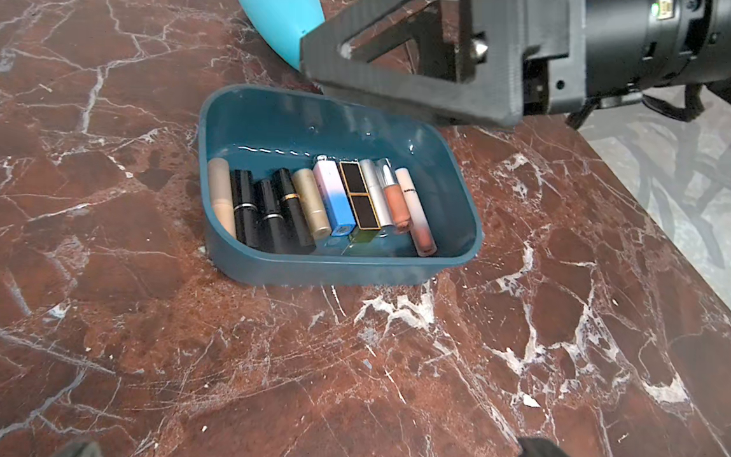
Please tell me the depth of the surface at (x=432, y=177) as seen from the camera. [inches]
Somewhere near 17.7 in.
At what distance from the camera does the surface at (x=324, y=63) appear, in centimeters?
About 16.3 cm.
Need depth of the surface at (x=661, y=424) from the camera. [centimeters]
46.8 cm or so.
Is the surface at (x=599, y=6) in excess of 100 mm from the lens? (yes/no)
yes
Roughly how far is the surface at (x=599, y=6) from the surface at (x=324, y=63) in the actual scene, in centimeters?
Just about 10.9 cm.
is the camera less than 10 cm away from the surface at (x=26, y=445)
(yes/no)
no
